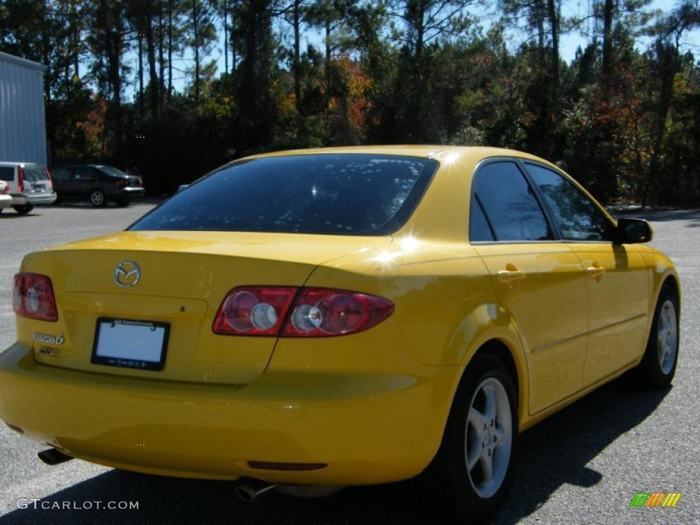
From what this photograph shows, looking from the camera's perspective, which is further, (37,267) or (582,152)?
(582,152)

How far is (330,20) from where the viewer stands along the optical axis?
43.5 meters

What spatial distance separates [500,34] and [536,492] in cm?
3897

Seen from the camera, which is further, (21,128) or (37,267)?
(21,128)

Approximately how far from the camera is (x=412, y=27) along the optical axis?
4141 cm

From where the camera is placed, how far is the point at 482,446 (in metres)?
3.37

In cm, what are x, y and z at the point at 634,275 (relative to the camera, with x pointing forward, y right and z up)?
(484, 169, -8)

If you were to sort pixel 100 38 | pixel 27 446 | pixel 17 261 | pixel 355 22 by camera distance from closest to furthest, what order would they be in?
pixel 27 446 < pixel 17 261 < pixel 355 22 < pixel 100 38

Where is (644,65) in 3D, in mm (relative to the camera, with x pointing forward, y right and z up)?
(36000, 13015, 8702)

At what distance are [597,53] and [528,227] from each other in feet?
131

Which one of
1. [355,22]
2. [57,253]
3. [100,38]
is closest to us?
[57,253]

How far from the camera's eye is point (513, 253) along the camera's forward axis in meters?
3.68

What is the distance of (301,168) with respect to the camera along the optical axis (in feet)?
12.9

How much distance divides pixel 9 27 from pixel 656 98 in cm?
3807

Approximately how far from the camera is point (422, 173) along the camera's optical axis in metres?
3.63

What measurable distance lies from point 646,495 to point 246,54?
1677 inches

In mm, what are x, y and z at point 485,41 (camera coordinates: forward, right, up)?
(40312, 6671, 10927)

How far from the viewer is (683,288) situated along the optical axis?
10.1m

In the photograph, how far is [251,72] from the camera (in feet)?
143

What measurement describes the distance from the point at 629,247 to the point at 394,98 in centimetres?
3766

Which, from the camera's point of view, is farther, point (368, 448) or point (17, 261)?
point (17, 261)

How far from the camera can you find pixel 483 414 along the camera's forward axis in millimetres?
3400

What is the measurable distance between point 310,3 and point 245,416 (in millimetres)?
43746
